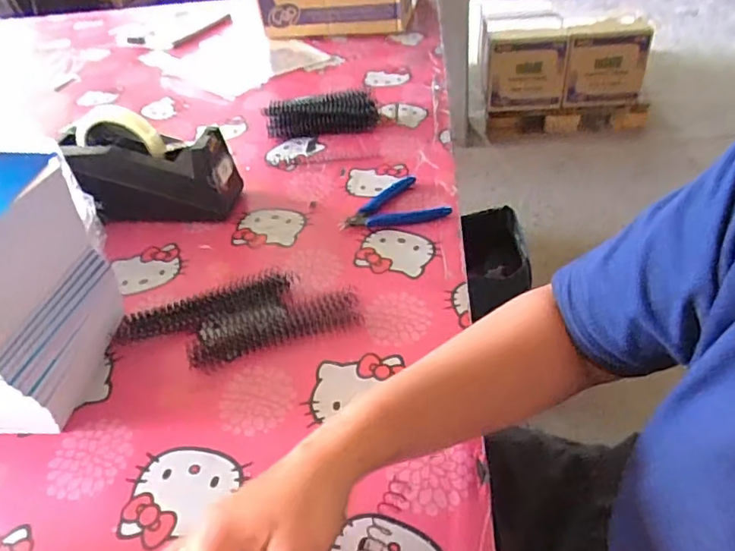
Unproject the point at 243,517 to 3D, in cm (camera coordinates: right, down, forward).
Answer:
(-6.2, 12.2, 27.6)

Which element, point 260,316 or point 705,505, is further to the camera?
point 260,316

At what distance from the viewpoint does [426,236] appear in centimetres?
59.3

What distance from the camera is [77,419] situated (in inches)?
17.83

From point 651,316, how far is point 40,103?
107.6 cm

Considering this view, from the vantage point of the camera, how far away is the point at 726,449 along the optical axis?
0.24 m

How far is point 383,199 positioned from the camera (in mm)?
649

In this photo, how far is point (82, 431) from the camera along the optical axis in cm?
44.3

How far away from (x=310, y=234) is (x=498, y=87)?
184.7cm

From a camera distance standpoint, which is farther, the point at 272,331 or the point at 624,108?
the point at 624,108

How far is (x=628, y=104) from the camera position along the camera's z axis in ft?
7.17

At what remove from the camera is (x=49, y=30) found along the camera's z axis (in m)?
1.28

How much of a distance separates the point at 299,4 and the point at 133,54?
359mm

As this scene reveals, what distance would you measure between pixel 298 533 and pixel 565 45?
2.29m

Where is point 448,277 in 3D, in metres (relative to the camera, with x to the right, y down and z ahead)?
(0.079, 0.002, 0.540)

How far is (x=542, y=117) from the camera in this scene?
7.351 ft

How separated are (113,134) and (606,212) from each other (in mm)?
1809

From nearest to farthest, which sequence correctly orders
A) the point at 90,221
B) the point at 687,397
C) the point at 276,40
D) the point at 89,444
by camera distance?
1. the point at 687,397
2. the point at 89,444
3. the point at 90,221
4. the point at 276,40

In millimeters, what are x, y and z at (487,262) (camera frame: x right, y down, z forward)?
(319, -35, 1458)

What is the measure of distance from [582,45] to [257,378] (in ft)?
7.05

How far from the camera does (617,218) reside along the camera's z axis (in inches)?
77.52

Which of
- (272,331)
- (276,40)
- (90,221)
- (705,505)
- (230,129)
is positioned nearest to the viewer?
(705,505)

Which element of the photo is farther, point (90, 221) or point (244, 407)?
point (90, 221)
